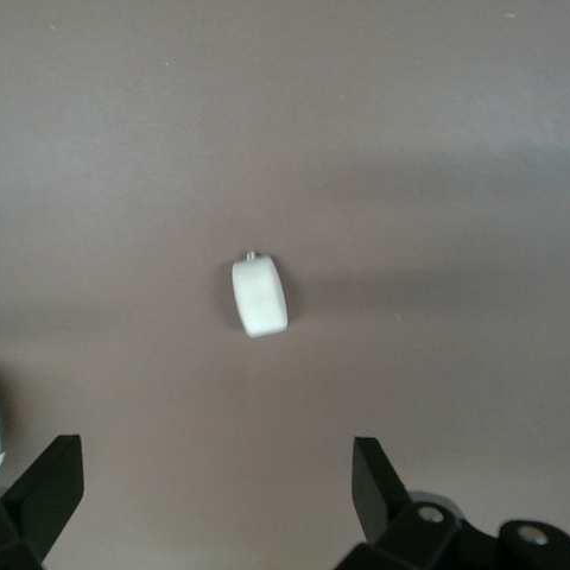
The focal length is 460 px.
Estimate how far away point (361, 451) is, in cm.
13.9
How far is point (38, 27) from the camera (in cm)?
34.5
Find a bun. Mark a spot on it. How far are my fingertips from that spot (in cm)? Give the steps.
Where the fingertips would meet: pixel (217, 464), depth ≈ 16.4 cm
Bun: pixel (259, 297), depth ≈ 36.0 cm
Ahead = object depth - fingertip depth = 36.0 - 16.4 = 19.6 cm
Right of the fingertips ≈ 2.1 cm
Down from the fingertips ≈ -5.7 cm
Straight-line distance = sqrt(ahead^2 + right^2 + down^2) = sqrt(19.6^2 + 2.1^2 + (-5.7)^2) = 20.5 cm
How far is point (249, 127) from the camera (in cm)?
36.1
